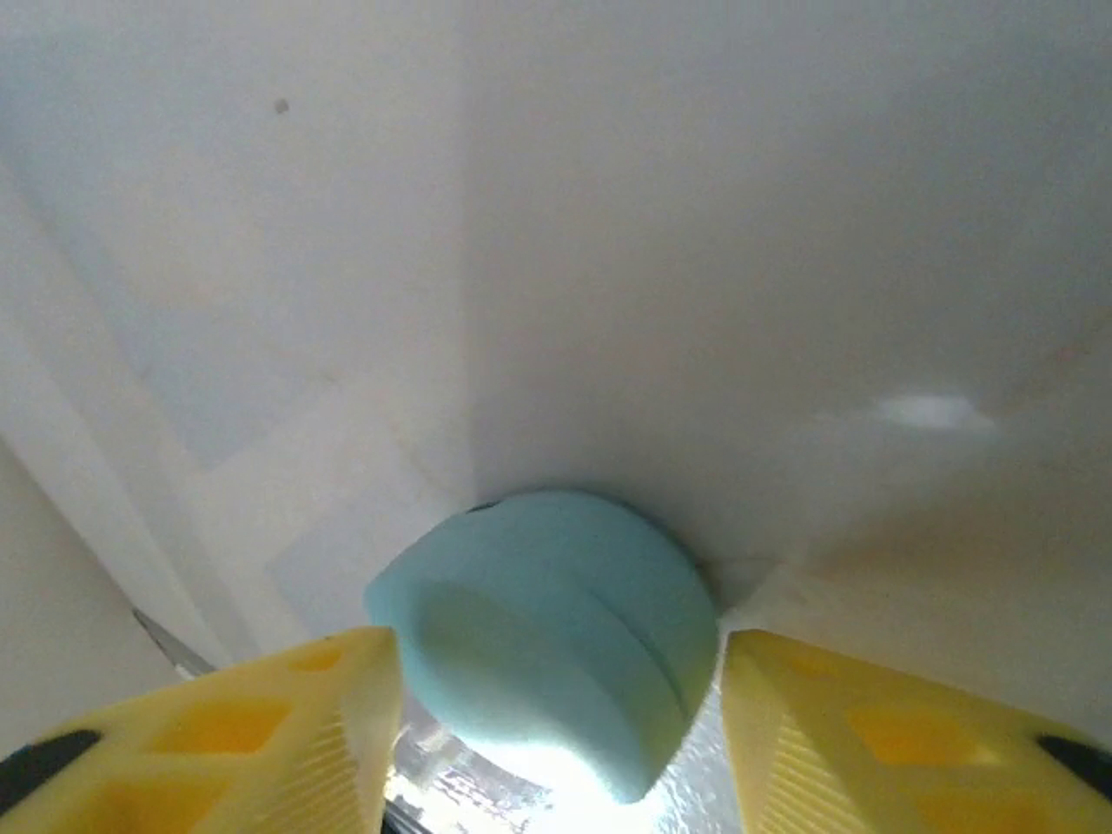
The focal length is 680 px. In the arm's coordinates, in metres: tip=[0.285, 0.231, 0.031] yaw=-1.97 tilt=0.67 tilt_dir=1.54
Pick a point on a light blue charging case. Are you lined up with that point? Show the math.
Light blue charging case: at (549, 635)
Going straight down, the gripper lands at: (562, 661)
Error right in the image ≈ 0.002 m
Error up in the image ≈ 0.017 m
Image right, in the arm's axes = (cos(yaw), sin(yaw)) = (cos(-1.97), sin(-1.97)) = (-0.389, -0.921)
Image up, in the arm's axes = (-sin(yaw), cos(yaw)) = (0.921, -0.389)
Move = error right × image right + error up × image up = 0.002 × (-0.389, -0.921) + 0.017 × (0.921, -0.389) = (0.015, -0.008) m
Target = tip + move = (0.285, 0.231) + (0.015, -0.008) = (0.300, 0.223) m
Length of the move = √(0.015² + (-0.008)²) = 0.017 m
Lined up (within 0.02 m)? 0.017 < 0.02, so yes
